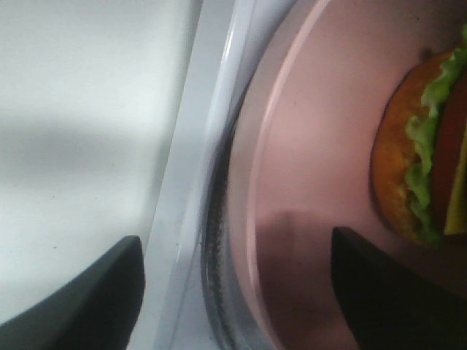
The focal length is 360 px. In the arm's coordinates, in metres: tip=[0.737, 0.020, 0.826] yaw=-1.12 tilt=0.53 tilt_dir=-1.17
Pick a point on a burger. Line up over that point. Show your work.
Burger: pixel (419, 154)
Going straight down, the gripper lands at: (224, 246)
Error right in the picture: about 0.089 m
Error up in the picture: about 0.020 m
Picture right, in the arm's axes = (cos(yaw), sin(yaw)) = (cos(-1.12), sin(-1.12)) = (0.436, -0.900)
Picture up, in the arm's axes = (-sin(yaw), cos(yaw)) = (0.900, 0.436)
Move = error right * picture right + error up * picture up = 0.089 * (0.436, -0.900) + 0.020 * (0.900, 0.436) = (0.057, -0.071) m
New position = tip + move = (0.737, 0.020) + (0.057, -0.071) = (0.794, -0.051) m
Length of the move = sqrt(0.057^2 + (-0.071)^2) = 0.091 m
Lined up before moving (within 0.02 m)? 0.091 >= 0.02, so no
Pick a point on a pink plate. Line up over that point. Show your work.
Pink plate: pixel (338, 57)
Going straight down, the gripper lands at: (224, 246)
Error right in the picture: about 0.068 m
Error up in the picture: about 0.057 m
Picture right, in the arm's axes = (cos(yaw), sin(yaw)) = (cos(-1.12), sin(-1.12)) = (0.436, -0.900)
Picture up, in the arm's axes = (-sin(yaw), cos(yaw)) = (0.900, 0.436)
Move = error right * picture right + error up * picture up = 0.068 * (0.436, -0.900) + 0.057 * (0.900, 0.436) = (0.081, -0.036) m
New position = tip + move = (0.737, 0.020) + (0.081, -0.036) = (0.818, -0.016) m
Length of the move = sqrt(0.081^2 + (-0.036)^2) = 0.089 m
Lined up before moving (within 0.02 m)? 0.089 >= 0.02, so no
